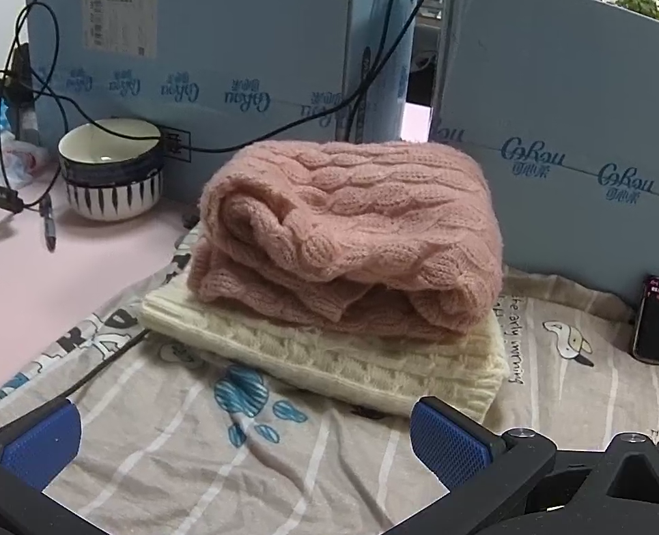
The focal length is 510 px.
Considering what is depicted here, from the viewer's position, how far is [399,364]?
1.020ft

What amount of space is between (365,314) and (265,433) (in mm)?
95

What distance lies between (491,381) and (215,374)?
17.5 cm

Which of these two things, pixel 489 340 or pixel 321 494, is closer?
pixel 321 494

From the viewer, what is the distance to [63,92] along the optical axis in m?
0.568

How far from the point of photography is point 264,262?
307mm

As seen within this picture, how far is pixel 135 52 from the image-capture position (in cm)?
49.9

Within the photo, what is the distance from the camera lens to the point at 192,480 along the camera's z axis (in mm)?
250

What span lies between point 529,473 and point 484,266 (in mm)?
218

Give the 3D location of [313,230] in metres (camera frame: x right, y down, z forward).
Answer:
(-0.009, -0.021, 0.298)

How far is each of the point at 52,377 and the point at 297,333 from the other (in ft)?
0.523

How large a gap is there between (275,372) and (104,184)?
0.920 ft

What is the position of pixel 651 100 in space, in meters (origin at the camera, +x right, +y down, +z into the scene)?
(0.265, -0.132, 0.338)

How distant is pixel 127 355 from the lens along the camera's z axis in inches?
12.69

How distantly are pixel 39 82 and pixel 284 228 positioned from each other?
20.39 inches

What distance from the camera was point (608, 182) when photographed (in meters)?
0.380

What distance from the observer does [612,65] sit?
0.335 meters

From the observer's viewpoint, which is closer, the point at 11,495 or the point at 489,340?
the point at 11,495

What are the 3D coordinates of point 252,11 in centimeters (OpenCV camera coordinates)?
(-6.3, -23.1, 42.0)

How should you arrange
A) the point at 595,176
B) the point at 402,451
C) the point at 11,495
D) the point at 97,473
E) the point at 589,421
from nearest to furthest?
the point at 11,495, the point at 97,473, the point at 402,451, the point at 589,421, the point at 595,176

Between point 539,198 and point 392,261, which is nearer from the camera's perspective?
point 392,261

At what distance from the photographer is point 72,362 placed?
302 mm

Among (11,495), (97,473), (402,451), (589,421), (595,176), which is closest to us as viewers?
(11,495)
